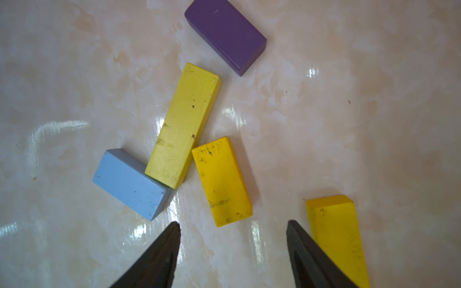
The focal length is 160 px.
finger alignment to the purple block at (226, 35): left by 0.5 cm / up by 10.0 cm
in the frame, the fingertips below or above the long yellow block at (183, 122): below
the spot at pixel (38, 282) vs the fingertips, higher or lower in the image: lower
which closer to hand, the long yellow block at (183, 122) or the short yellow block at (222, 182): the short yellow block
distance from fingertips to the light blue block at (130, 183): 9.5 cm
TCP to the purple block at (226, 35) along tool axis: 8.3 cm
